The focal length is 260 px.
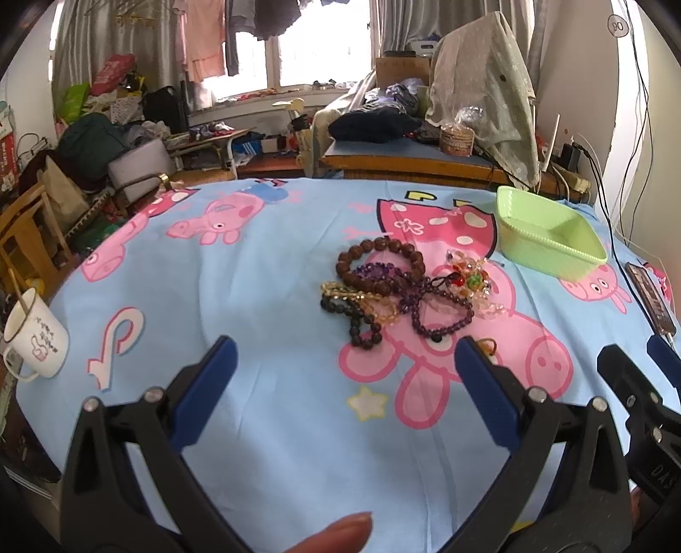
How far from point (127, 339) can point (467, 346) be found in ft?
1.01

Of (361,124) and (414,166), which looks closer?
(414,166)

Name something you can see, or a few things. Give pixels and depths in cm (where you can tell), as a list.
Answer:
- green plastic basket (549, 232): 34.0 cm
- cluttered desk (408, 157): 50.8 cm
- white mug (36, 340)

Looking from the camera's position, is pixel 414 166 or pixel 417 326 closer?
pixel 417 326

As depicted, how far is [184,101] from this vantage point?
4.769ft

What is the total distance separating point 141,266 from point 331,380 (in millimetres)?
321

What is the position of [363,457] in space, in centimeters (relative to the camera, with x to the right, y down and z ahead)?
(1.2, 12.4, 13.9)

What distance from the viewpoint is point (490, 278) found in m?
0.26

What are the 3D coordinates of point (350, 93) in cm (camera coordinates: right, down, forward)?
(3.9, -110.7, 138.8)

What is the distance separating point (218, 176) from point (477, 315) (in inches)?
62.36

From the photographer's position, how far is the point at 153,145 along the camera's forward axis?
4.032ft

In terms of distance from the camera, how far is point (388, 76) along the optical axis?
118.2cm

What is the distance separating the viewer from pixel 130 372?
174 mm

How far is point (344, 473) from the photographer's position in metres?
0.13

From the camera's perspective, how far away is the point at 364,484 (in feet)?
0.41

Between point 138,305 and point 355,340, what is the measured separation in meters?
0.26

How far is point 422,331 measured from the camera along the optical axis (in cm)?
21.5

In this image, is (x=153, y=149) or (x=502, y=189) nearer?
(x=502, y=189)
